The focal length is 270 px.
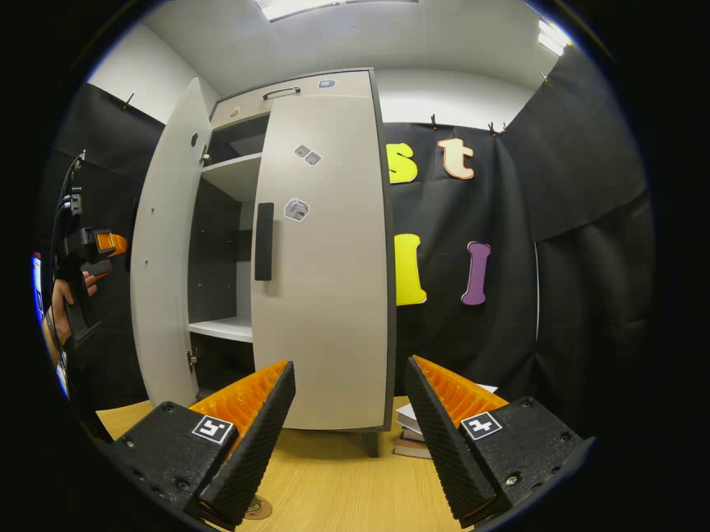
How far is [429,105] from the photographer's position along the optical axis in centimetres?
122.3

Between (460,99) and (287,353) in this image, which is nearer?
(287,353)

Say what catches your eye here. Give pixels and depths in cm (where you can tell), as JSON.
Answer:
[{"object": "light wooden tabletop", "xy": [342, 486]}, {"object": "tall pale-grey two-door cabinet", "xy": [276, 102], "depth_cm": 47.2}, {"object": "round brown coaster", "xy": [260, 510]}, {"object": "black vertical bar handle", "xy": [263, 241], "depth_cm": 41.1}]

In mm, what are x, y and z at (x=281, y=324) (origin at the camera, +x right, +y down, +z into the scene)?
(-120, 109, 406)

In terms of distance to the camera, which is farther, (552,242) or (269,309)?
(552,242)

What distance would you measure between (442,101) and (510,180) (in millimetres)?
719

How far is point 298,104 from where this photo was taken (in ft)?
1.541

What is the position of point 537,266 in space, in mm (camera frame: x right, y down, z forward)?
(949, 3, 1103)

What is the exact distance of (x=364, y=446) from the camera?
0.442m

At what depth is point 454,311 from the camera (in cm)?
96.6

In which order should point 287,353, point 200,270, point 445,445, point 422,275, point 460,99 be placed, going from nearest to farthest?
point 445,445
point 287,353
point 200,270
point 422,275
point 460,99

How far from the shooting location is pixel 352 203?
0.426 m

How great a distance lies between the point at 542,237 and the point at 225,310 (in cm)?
143.3

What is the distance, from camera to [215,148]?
579 millimetres

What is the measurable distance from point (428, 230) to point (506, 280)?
480 mm

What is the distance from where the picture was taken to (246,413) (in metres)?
0.084

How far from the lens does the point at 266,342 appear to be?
1.323 feet

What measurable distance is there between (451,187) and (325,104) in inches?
28.93
